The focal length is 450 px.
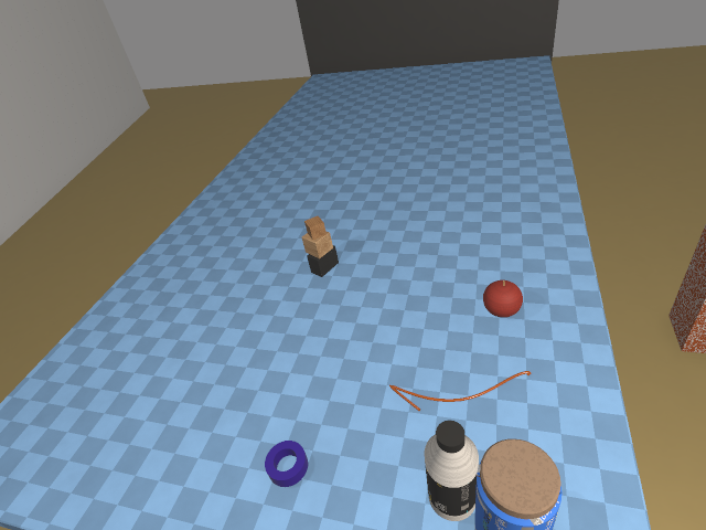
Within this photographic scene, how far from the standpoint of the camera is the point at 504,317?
759 millimetres

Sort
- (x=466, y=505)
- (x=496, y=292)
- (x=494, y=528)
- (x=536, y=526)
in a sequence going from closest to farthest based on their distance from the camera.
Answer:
(x=536, y=526), (x=494, y=528), (x=466, y=505), (x=496, y=292)

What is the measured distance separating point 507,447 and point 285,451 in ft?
1.031

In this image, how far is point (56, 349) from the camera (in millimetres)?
884

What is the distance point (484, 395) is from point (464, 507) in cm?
18.0

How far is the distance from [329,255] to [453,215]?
1.023 feet

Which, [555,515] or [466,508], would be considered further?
[466,508]

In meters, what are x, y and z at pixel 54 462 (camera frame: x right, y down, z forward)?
(-0.454, 0.300, 0.688)

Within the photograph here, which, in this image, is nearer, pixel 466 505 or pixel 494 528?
pixel 494 528

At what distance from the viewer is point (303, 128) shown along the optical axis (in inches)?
62.08

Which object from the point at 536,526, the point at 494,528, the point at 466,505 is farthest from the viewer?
the point at 466,505

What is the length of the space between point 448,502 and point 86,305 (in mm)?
2396

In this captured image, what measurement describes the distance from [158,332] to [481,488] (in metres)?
0.670

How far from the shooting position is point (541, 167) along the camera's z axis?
3.730 feet

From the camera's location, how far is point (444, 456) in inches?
18.74

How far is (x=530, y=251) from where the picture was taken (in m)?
0.897

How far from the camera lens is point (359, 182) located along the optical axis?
121.8 cm

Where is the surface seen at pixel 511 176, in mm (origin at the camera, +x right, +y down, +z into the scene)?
(394, -221, 1126)

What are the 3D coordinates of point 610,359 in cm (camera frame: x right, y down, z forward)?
(38.7, 14.2, 67.9)

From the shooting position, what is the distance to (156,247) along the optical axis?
1.118m

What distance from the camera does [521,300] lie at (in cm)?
74.6

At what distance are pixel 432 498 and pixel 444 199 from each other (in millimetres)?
718
